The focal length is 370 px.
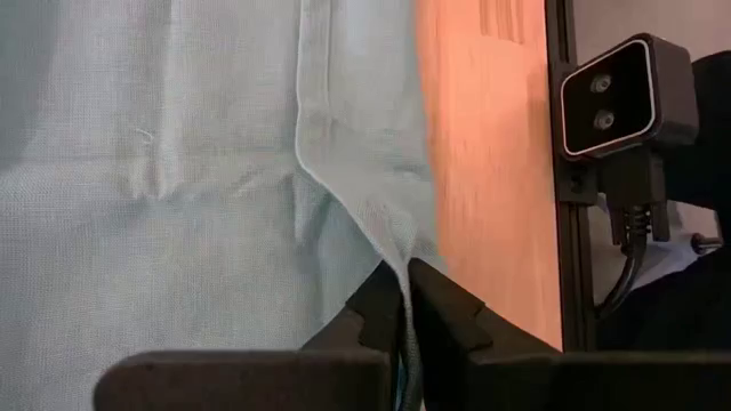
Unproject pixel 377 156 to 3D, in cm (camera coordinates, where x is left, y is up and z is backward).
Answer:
(-0.4, 2.3, -16.3)

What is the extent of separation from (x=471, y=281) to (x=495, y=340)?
11.5 centimetres

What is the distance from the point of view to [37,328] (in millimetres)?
119

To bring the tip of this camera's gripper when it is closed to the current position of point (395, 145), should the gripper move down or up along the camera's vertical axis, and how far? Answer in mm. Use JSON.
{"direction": "up", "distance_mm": 48}

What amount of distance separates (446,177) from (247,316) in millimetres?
106

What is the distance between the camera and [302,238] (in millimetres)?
148

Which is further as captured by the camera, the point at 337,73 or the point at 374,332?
the point at 337,73

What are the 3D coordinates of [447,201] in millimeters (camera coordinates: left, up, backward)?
(-37, 4, -175)

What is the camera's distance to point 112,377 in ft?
0.117

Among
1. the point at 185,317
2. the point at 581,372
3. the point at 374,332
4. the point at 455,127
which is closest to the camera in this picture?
the point at 581,372

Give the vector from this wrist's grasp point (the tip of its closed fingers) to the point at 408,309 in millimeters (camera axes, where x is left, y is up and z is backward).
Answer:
(0, -5, 20)

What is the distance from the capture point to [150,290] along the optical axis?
129 mm

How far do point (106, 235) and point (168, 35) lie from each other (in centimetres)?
8.0

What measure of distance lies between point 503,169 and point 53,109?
189 mm

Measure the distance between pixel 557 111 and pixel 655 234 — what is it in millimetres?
77

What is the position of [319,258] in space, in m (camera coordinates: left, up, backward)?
(0.020, -0.020, -0.150)

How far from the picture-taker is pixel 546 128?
20.0 cm

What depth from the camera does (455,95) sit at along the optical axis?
0.185 m

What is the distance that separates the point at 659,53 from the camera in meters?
0.153

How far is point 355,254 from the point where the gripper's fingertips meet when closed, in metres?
0.045

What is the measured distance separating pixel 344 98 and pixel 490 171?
8.1 centimetres

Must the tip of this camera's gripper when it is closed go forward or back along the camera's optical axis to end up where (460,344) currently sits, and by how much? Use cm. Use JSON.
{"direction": "back", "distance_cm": 4.9}

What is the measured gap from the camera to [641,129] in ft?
0.503

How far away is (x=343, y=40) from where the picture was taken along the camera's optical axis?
6.56 inches

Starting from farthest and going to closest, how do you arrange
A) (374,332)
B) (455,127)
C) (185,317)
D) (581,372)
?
(455,127) > (185,317) > (374,332) > (581,372)

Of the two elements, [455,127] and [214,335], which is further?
[455,127]

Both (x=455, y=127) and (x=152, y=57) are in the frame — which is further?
(x=455, y=127)
